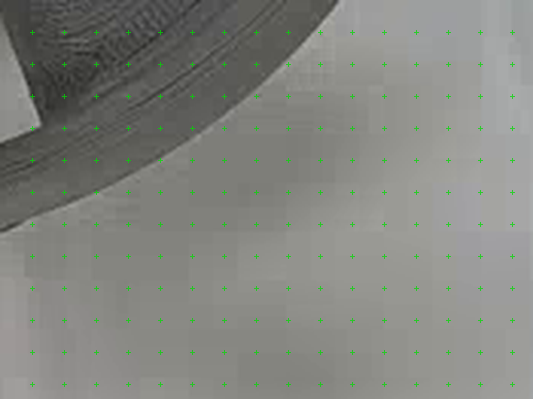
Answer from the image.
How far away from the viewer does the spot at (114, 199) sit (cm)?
28.5 cm
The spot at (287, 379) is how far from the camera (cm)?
30.9 cm
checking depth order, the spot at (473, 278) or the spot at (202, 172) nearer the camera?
The spot at (202, 172)
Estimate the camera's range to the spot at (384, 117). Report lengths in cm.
34.9 cm
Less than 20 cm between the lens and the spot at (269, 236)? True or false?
False
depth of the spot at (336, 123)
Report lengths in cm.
33.6 cm
